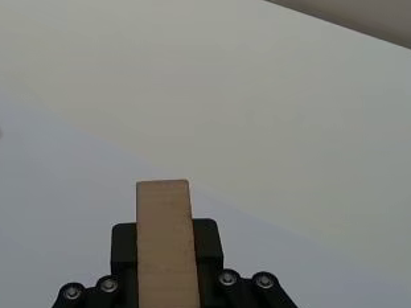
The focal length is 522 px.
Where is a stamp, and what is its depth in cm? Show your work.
Pixel: (165, 255)
Endpoints: (136, 262), (197, 261)
Span in the image = √((197 - 136)² + (262 - 261)²) = 61 px
Real span ≈ 1.7 cm
Distance = focal length × real span / span in the image = 522 × 1.7 / 61 = 14.5 cm
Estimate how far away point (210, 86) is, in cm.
29.8
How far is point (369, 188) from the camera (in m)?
0.26
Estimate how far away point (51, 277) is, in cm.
21.3
